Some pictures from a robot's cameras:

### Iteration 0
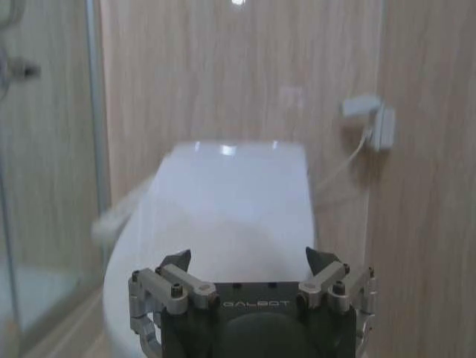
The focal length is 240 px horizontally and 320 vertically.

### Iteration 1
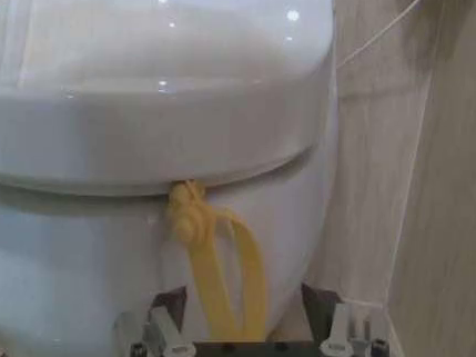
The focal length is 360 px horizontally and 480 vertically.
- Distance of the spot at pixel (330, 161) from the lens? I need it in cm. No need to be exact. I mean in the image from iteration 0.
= 94

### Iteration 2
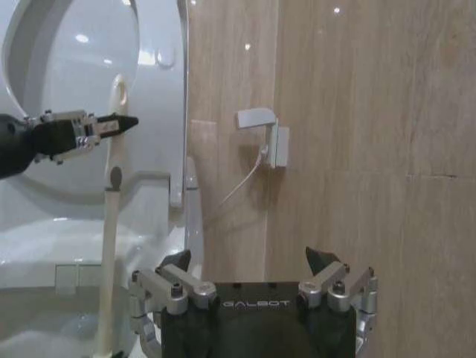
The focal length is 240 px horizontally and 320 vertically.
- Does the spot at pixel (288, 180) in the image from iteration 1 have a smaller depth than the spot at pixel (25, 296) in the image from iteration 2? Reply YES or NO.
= YES
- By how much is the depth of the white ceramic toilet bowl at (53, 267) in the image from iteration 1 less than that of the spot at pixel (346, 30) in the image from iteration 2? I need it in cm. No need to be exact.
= 27
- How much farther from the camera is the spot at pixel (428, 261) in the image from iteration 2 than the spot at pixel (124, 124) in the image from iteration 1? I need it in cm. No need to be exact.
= 10
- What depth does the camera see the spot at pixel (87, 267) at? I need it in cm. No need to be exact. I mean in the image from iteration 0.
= 101
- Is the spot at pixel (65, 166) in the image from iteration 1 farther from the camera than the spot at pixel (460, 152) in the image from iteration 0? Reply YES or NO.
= NO
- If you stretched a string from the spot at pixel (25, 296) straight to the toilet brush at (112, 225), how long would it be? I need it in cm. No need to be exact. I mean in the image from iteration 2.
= 19
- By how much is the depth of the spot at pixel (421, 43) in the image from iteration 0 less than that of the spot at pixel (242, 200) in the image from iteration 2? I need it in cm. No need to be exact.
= 23
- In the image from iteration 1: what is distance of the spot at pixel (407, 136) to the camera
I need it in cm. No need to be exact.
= 85
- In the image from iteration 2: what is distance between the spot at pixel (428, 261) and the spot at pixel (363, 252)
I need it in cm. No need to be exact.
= 11
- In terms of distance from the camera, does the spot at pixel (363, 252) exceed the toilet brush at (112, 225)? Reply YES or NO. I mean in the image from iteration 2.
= YES
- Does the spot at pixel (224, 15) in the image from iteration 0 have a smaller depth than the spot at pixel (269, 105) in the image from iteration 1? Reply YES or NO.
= NO
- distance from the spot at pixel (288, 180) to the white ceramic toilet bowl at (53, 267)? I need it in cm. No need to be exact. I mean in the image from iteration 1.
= 15
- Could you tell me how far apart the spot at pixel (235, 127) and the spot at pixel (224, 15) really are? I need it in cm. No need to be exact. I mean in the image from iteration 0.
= 31
